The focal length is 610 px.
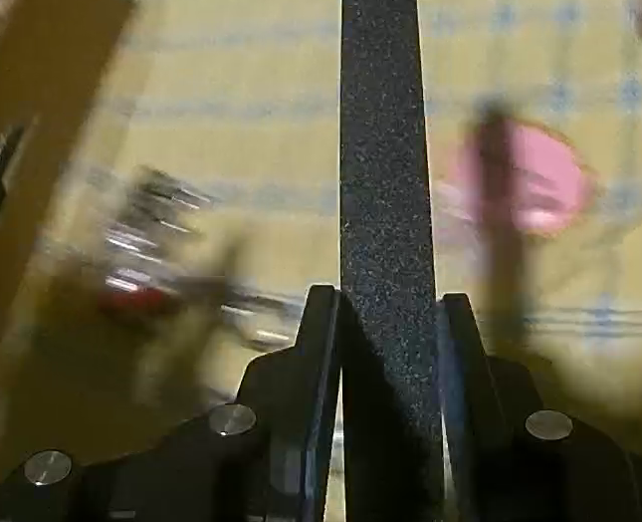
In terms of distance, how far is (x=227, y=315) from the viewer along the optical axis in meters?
0.257

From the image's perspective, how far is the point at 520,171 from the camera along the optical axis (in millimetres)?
214

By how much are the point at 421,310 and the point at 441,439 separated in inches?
1.01

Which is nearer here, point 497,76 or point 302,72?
point 497,76

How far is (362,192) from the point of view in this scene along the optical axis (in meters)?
0.125

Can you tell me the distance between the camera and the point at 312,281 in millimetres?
243

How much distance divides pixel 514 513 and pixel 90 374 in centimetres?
24.9

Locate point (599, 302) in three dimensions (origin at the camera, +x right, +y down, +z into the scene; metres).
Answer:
(0.091, 0.016, 0.188)

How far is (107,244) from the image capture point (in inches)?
12.10

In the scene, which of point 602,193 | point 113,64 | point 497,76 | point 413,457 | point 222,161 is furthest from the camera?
point 113,64

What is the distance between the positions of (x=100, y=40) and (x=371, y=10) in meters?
0.269

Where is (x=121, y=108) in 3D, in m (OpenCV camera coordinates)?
(-0.120, -0.086, 0.344)

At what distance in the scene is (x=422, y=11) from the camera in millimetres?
268

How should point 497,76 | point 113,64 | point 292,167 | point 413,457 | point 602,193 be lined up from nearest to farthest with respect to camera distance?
point 413,457 < point 602,193 < point 497,76 < point 292,167 < point 113,64

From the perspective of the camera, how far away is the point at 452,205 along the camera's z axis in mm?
222

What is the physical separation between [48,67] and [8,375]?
0.173 meters

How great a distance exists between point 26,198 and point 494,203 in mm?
249

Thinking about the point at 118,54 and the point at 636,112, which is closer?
the point at 636,112

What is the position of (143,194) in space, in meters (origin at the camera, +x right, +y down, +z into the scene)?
(-0.092, -0.032, 0.308)

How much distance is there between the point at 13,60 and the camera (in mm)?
293

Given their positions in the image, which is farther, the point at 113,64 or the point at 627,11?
the point at 113,64

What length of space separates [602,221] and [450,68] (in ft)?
0.324

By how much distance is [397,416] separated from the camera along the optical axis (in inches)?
4.44
